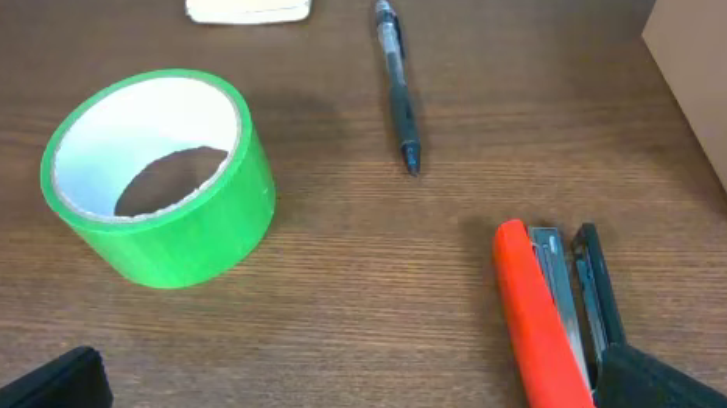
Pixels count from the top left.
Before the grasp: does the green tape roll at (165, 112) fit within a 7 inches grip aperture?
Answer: yes
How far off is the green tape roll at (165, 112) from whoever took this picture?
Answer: Approximately 9.7 inches.
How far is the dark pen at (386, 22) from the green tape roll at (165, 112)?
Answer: About 5.7 inches.
